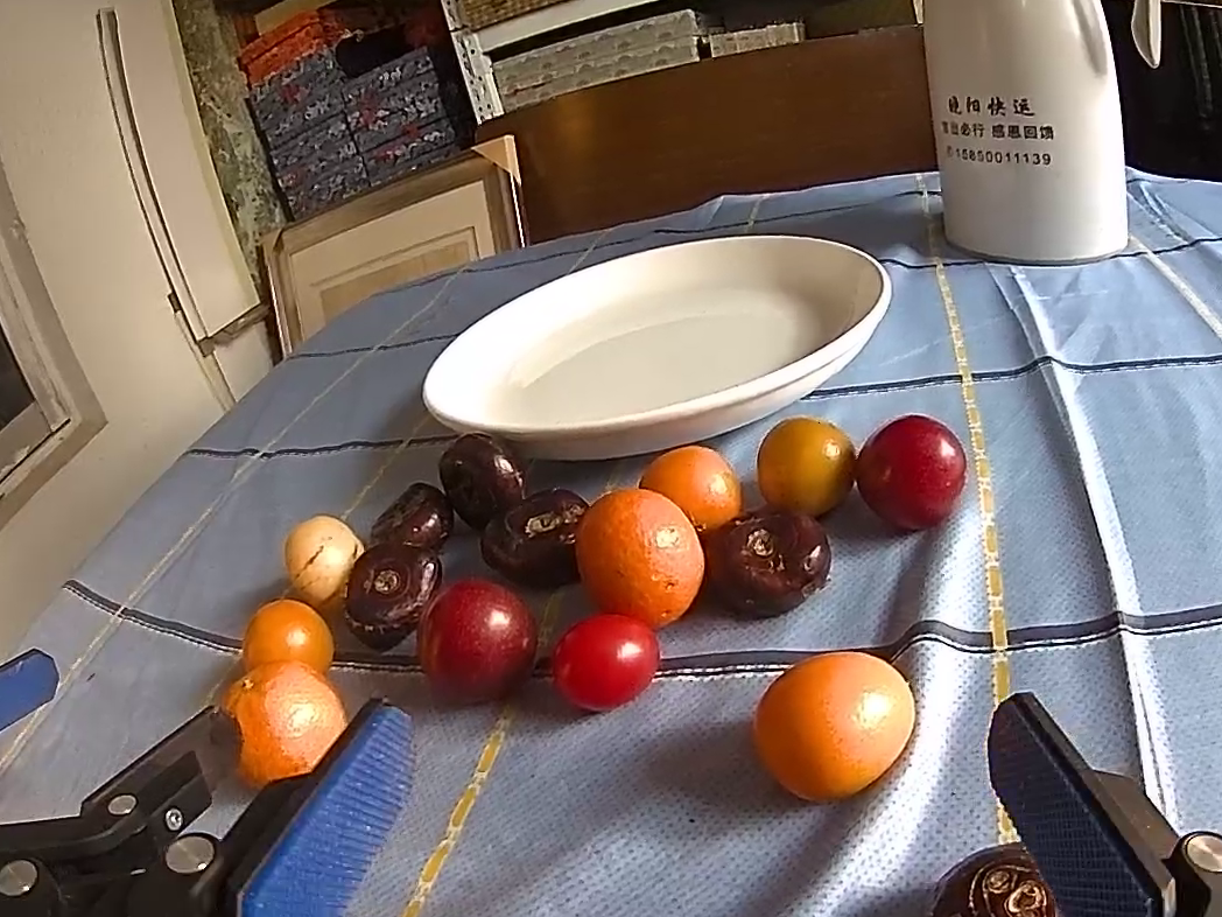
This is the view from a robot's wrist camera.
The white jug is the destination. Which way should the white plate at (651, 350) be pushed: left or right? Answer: right
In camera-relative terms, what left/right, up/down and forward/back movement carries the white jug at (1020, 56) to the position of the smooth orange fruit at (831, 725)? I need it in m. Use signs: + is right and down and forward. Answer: -0.166, 0.327, -0.192
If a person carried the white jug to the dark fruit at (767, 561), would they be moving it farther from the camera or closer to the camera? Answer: closer
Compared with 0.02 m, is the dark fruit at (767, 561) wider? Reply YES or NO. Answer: YES
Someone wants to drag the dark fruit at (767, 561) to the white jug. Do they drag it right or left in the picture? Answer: right
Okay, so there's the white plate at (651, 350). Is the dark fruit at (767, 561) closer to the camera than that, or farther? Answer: closer
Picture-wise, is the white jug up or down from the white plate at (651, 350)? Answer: up
